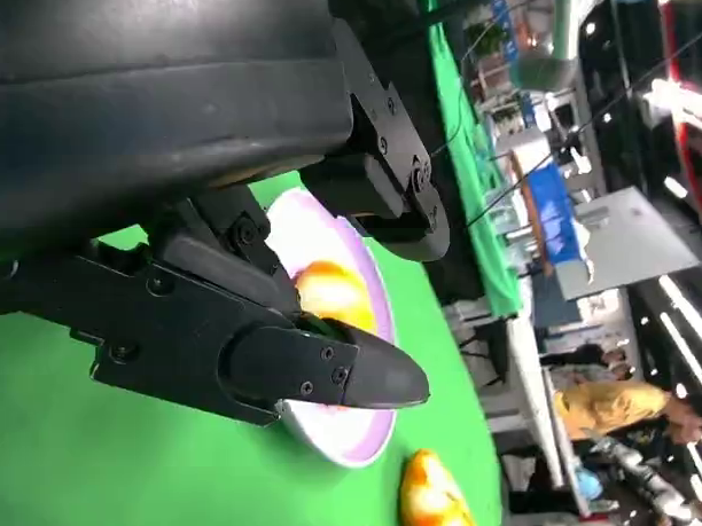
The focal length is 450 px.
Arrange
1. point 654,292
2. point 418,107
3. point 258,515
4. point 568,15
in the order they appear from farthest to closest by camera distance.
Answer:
point 654,292, point 568,15, point 418,107, point 258,515

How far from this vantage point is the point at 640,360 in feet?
16.114

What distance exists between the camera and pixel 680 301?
188.26 inches

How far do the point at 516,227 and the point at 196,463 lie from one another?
95.5cm

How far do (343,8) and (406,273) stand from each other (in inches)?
22.09

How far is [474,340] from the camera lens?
128.51 inches

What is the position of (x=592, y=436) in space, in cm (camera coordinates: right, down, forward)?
(134.8, 97.1, 246.1)

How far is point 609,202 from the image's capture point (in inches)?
63.33

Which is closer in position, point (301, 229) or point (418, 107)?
point (301, 229)

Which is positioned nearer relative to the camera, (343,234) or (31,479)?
(31,479)

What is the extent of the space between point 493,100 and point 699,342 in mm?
3709

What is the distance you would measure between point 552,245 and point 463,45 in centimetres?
56.4

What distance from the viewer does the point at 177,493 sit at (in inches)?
7.43

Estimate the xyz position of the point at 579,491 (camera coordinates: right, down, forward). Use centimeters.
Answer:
(128.5, 128.9, 247.2)

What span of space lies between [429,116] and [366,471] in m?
0.732

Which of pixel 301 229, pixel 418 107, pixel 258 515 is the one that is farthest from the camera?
pixel 418 107

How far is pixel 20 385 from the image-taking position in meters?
0.148

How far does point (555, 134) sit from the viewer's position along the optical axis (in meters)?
5.777

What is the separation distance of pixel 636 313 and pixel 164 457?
5.856 metres

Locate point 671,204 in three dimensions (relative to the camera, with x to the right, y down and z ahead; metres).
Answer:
(3.989, -0.733, 5.477)

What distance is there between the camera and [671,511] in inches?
75.47

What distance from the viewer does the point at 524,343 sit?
1357mm

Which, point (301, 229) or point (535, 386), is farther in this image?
point (535, 386)
